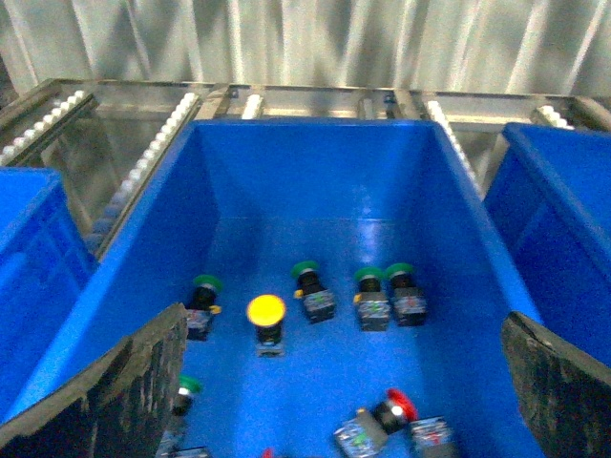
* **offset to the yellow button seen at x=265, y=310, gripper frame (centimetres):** left 5.4, down 22.9, forward 26.2
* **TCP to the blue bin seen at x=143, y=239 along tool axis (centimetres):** 25.1
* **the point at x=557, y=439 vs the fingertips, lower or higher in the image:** lower
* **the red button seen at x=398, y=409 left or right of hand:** right
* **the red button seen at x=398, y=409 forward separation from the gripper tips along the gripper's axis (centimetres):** 15.9
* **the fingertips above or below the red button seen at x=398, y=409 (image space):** above
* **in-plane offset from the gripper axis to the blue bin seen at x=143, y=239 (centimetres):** left 17.0, down 12.6
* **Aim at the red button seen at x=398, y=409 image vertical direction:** down
